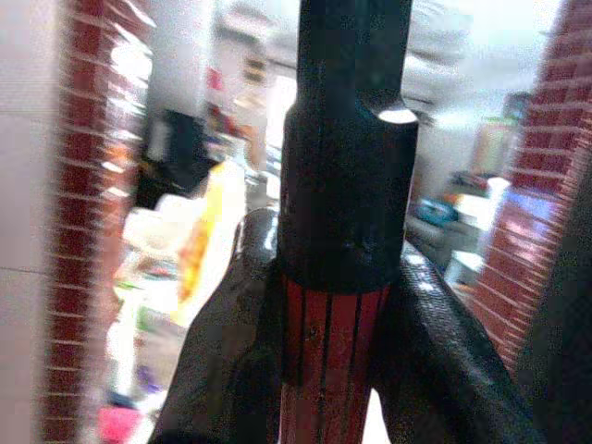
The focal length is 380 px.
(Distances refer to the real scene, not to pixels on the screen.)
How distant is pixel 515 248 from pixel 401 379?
95.4 centimetres

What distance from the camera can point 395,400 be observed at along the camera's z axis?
0.207 ft

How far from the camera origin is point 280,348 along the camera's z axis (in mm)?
61

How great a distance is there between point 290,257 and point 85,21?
583mm

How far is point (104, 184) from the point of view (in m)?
0.563

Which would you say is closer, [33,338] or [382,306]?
[382,306]

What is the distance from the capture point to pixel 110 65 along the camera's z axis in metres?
0.516

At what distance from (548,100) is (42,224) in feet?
3.502

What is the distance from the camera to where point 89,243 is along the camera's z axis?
582 mm

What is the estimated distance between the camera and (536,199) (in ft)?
2.832

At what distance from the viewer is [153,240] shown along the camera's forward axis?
131.4 centimetres

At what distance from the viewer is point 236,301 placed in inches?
2.45

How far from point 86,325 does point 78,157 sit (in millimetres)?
277

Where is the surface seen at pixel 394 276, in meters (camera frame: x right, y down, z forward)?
(0.017, 0.010, 0.068)

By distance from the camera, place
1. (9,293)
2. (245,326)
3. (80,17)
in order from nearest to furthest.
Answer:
(245,326)
(80,17)
(9,293)

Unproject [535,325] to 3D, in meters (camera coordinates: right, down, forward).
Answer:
(0.520, 0.226, 0.823)

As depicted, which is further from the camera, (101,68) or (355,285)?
(101,68)

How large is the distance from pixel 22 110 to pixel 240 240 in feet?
1.946

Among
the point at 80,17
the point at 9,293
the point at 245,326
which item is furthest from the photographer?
the point at 9,293

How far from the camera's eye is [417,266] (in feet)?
0.232

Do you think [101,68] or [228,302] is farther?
[101,68]

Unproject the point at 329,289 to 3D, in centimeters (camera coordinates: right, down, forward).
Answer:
(0.5, 1.1, 6.4)

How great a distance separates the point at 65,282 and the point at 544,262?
0.924 metres
